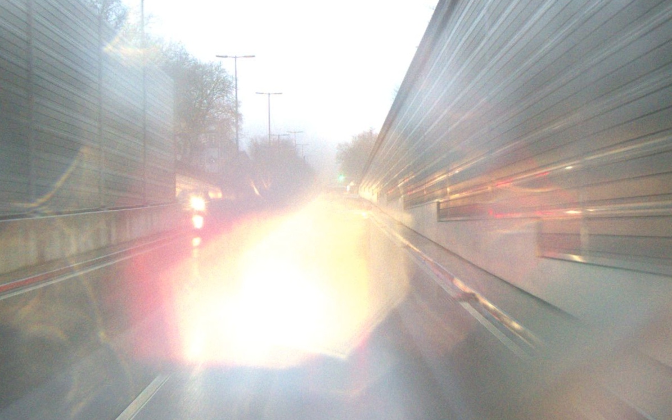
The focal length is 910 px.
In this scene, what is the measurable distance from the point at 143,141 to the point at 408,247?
8244 millimetres

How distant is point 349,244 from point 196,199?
27550 millimetres

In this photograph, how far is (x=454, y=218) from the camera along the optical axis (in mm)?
21411

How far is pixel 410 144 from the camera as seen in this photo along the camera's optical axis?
110 ft

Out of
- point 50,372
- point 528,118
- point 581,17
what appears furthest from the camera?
point 528,118

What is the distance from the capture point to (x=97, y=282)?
804 inches

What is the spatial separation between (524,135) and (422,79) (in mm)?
15729

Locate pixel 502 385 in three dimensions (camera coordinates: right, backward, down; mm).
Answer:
(1360, -7429, 1363)

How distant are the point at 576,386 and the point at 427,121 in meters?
20.2

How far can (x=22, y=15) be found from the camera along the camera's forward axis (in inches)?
644

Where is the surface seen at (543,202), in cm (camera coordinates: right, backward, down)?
(275, -1202, -9)

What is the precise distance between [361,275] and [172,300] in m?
12.1

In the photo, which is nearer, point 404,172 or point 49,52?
point 49,52

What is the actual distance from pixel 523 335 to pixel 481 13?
8591 millimetres

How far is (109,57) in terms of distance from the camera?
22.6 meters

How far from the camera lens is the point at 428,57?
26628 mm

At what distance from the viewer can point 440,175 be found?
24.1m

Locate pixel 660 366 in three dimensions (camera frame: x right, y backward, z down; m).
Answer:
(2.69, -7.52, 1.23)

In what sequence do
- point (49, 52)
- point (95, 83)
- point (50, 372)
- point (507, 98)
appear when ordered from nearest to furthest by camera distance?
point (50, 372) < point (507, 98) < point (49, 52) < point (95, 83)

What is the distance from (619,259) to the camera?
8836 millimetres

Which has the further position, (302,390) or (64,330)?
(64,330)

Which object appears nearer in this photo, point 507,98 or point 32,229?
point 507,98

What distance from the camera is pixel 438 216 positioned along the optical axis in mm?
24281
